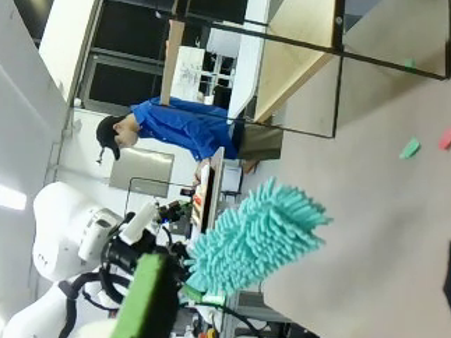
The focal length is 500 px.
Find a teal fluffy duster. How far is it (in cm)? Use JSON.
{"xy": [261, 235], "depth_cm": 62.2}
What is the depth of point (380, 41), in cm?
83.5
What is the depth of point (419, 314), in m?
0.56
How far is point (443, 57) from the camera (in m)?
0.63
